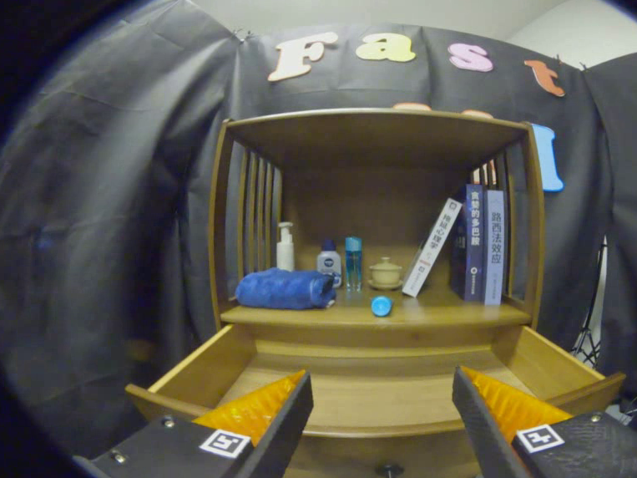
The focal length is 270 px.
viewer distance to the countertop seen at (345,313) = 44.1 centimeters
estimated 3D distance, the spot at pixel (403,157) to the spot at pixel (580,385) = 64.6 centimeters
lens-to-folded blue towel seen at (285,289) distance = 46.6 centimeters
measured depth of the spot at pixel (534,291) = 33.1 centimeters
the spot at pixel (214,102) range from camera = 85.2 centimeters
the countertop seen at (345,313) distance from the folded blue towel seen at (285,289) = 11.3 centimeters
3D dist the spot at pixel (377,301) to the spot at pixel (369,190) = 43.5 centimeters
